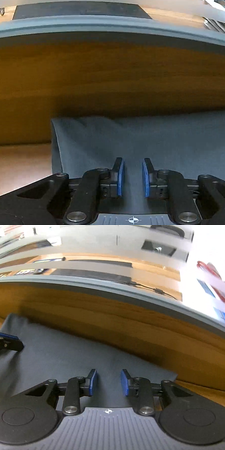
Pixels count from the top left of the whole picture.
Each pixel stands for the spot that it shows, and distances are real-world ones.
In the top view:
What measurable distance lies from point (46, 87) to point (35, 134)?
0.060 meters

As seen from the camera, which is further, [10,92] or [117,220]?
[10,92]

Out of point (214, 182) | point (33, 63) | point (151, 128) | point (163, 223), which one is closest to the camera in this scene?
point (163, 223)

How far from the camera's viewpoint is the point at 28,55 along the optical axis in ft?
0.393

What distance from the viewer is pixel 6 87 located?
134 mm

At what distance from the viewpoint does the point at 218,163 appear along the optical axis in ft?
0.543

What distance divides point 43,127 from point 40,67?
6.8cm

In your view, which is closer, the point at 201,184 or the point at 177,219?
the point at 177,219

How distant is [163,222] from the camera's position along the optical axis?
5.6cm

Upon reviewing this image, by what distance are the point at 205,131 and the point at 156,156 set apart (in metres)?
0.064

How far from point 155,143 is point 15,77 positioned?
0.427 ft

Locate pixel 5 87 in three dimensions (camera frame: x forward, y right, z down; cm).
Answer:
(13.4, -8.7, -2.0)

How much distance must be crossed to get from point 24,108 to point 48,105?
0.074 feet

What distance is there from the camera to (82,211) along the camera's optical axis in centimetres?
6.4

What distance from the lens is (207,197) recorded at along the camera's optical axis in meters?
0.071

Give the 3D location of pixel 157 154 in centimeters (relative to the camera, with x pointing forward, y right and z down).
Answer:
(16.1, 3.9, 3.7)

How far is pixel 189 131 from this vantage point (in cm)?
17.7

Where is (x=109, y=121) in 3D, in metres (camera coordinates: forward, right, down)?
(0.169, -0.003, 0.008)

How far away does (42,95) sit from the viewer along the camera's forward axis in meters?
0.150

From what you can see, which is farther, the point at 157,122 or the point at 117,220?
the point at 157,122

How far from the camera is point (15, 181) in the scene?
0.521ft

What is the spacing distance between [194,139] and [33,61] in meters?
0.159

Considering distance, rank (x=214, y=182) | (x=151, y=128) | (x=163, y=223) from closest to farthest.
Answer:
1. (x=163, y=223)
2. (x=214, y=182)
3. (x=151, y=128)
